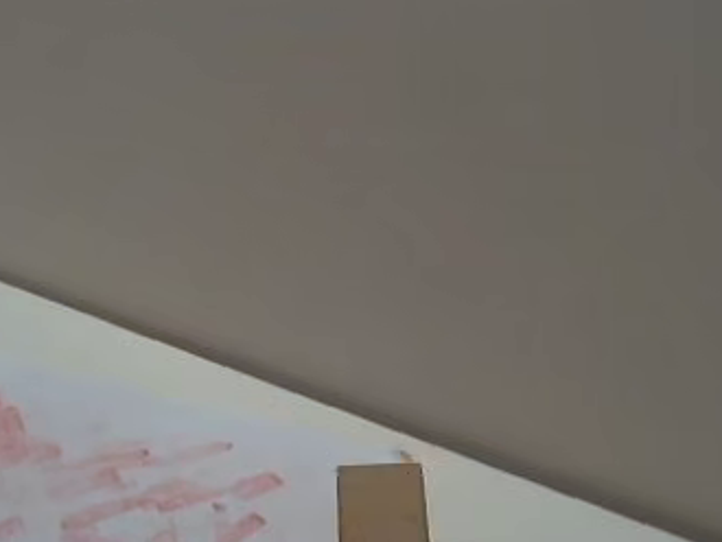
If you measured straight from the point at (254, 422) to the point at (261, 230) with a ruler, what would you get in m?
Answer:
About 0.089 meters.
What's the depth of the point at (344, 31) in this frame in m?
Answer:
About 0.343 meters.
From the camera's viewpoint, is the point at (519, 403) closer in than the point at (154, 215)? Answer yes or no.
Answer:
Yes.
Camera-to-point at (206, 477) range in m?
Answer:
About 0.364 meters.
which one closer to camera, the point at (613, 33) or the point at (261, 230)?
Answer:
The point at (613, 33).
